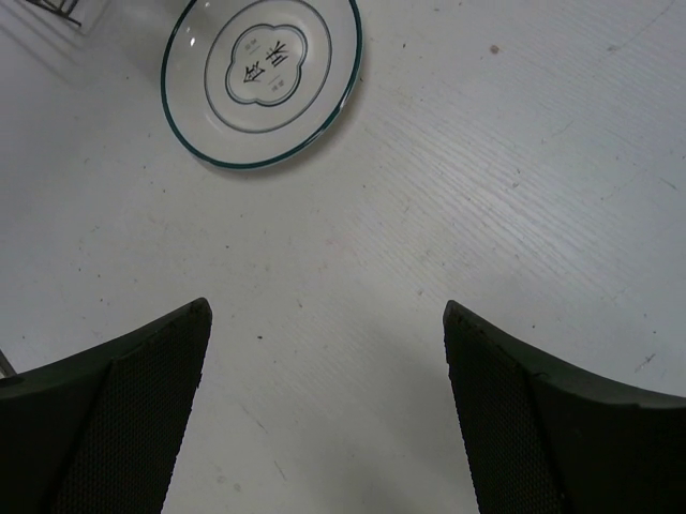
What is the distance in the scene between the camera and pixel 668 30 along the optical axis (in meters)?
0.262

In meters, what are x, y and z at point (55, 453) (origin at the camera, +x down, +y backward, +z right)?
(0.032, -0.069, -0.048)

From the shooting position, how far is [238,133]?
347mm

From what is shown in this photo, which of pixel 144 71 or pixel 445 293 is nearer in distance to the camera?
pixel 445 293

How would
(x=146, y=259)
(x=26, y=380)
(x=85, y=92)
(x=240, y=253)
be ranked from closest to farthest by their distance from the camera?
(x=26, y=380) → (x=240, y=253) → (x=146, y=259) → (x=85, y=92)

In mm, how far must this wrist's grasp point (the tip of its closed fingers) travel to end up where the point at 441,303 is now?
158

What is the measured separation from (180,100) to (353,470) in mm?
327

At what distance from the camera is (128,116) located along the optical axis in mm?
394

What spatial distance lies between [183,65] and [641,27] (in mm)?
343

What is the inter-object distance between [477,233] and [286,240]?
0.143 meters

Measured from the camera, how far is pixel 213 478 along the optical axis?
329 millimetres

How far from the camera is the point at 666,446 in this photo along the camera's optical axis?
0.050 m

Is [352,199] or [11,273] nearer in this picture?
[352,199]

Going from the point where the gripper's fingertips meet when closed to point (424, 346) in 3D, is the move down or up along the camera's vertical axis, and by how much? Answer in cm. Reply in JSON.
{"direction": "down", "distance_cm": 4.1}

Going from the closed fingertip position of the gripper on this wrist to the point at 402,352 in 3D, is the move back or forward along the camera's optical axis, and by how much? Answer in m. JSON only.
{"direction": "forward", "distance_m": 0.145}

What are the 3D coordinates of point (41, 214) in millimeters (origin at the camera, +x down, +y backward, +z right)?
(-49, -416, -303)

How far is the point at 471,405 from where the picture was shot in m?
0.115

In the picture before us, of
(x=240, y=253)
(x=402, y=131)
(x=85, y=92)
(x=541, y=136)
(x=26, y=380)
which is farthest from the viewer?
(x=85, y=92)

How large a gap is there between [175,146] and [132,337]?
31.0 cm

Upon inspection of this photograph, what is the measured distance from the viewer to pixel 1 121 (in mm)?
448

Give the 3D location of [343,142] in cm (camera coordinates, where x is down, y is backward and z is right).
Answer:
(-9.3, -32.3, 0.0)

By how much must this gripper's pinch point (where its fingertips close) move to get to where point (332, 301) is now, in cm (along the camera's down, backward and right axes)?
(1.2, -16.4, -0.2)

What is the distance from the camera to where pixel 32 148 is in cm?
43.0

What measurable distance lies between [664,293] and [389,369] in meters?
0.176

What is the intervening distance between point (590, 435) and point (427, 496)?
25.7 cm

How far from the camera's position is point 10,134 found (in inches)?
17.40

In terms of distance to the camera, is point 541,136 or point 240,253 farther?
point 240,253
